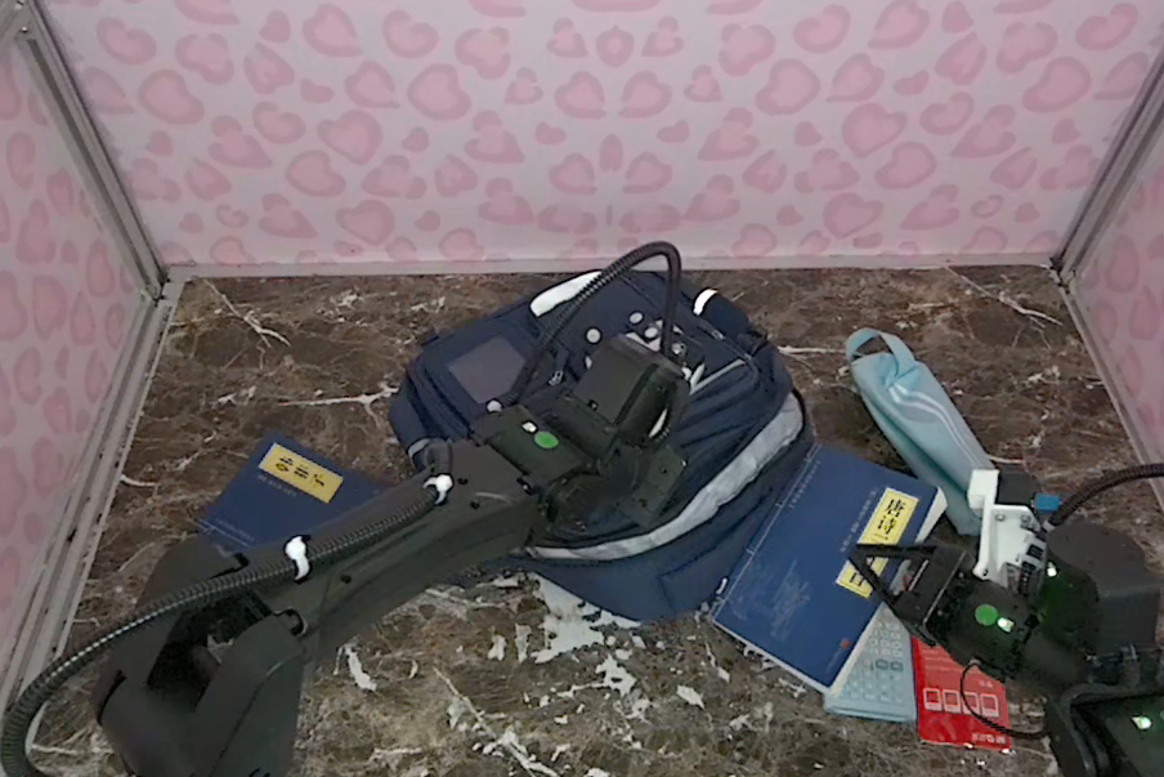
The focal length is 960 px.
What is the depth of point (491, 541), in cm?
57.0
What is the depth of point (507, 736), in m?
0.86
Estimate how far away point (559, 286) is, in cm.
113.3
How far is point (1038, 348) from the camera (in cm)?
114.7
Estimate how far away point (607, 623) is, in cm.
92.6
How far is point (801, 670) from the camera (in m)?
0.77
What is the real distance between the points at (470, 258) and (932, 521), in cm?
69.3
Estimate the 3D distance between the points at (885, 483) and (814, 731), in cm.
23.7
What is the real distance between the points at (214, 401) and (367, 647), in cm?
36.3
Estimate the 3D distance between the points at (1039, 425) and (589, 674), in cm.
57.9
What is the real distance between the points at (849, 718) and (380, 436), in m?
0.56
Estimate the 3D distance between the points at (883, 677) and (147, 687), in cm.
65.4
